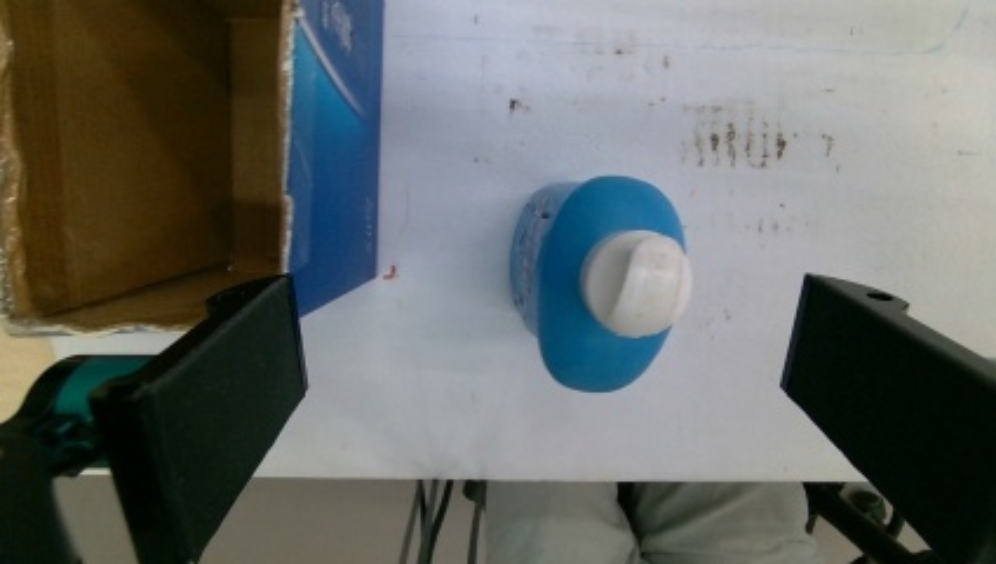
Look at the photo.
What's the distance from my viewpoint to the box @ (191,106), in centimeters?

27.6

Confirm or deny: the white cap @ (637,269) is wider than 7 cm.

no

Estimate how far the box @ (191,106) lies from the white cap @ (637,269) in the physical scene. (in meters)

0.262

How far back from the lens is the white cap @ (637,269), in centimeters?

14.6

